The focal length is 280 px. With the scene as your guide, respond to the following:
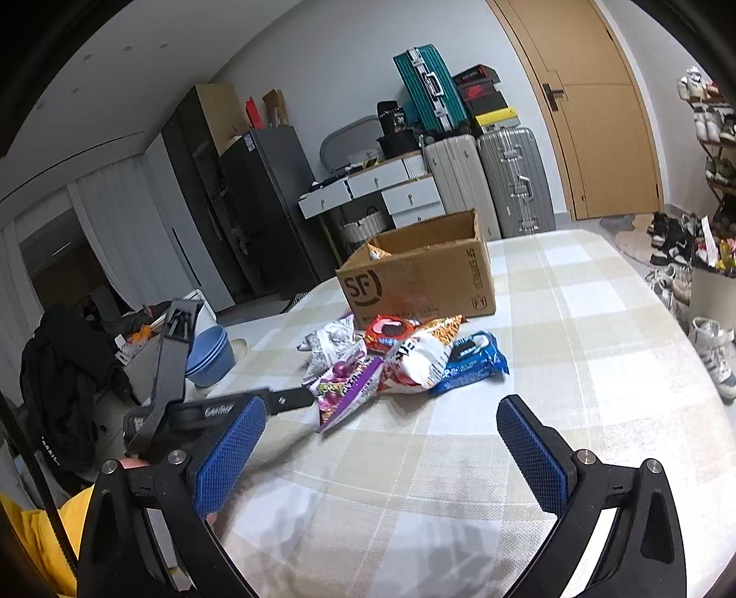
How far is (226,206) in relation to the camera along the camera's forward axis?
92.47 inches

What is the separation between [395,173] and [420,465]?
180.1 cm

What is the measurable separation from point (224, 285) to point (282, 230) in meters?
1.357

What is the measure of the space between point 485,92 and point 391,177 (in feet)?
2.952

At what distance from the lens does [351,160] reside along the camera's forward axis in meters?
2.039

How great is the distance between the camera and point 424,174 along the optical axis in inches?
64.01

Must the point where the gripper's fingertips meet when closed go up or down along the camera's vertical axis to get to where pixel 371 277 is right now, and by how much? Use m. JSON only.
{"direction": "up", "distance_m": 0.096}

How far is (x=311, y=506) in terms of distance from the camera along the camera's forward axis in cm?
21.4

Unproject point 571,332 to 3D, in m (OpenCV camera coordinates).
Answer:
(0.221, 0.015, 0.275)

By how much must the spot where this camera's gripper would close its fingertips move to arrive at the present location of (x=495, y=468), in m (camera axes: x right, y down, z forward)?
(0.090, 0.082, 0.061)

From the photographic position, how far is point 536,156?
1.285 metres

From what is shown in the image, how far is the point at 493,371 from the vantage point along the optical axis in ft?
0.894

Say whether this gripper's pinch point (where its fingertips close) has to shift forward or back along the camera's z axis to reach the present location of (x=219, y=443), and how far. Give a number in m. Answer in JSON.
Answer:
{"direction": "back", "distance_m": 0.058}

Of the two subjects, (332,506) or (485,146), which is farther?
(485,146)

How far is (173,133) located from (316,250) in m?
2.362

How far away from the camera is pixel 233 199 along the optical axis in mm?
2274

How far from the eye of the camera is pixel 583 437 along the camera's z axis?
17.3cm

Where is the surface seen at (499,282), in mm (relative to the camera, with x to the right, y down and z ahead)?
(196, -61, 436)

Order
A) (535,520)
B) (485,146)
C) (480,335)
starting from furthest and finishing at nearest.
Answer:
(485,146) → (480,335) → (535,520)

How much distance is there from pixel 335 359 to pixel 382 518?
0.696 ft

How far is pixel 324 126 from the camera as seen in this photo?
203.4 centimetres

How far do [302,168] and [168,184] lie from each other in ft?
6.219

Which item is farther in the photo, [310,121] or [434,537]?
[310,121]

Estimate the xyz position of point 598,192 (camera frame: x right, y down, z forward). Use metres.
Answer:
(1.736, -1.016, 1.584)

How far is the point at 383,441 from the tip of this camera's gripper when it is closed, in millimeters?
153

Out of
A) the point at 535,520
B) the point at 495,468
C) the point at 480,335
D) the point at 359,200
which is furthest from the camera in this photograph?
the point at 359,200

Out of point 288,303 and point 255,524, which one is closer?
point 255,524
